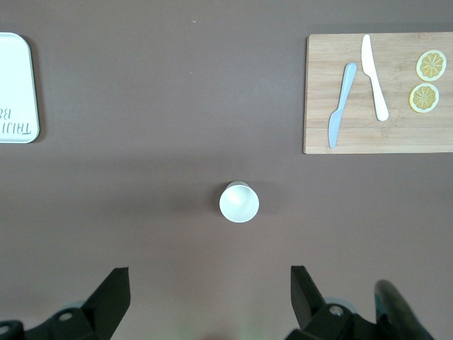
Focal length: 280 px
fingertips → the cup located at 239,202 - 40cm.
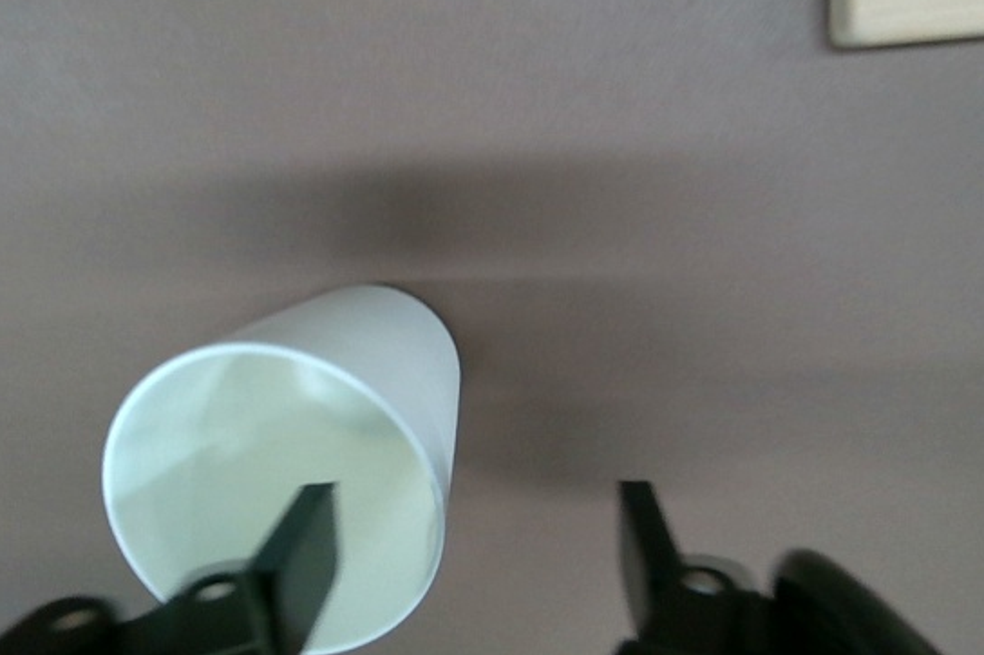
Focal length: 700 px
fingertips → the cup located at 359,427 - 7cm.
